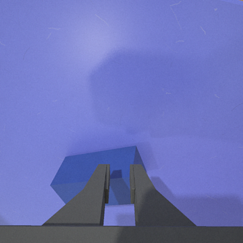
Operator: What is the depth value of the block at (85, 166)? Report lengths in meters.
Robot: 0.190
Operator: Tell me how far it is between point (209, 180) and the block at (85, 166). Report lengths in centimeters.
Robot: 12.7
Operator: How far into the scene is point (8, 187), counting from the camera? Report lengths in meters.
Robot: 0.273
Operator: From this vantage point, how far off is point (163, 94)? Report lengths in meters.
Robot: 0.153
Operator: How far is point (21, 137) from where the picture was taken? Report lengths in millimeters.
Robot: 209
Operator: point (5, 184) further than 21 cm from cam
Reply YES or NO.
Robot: YES
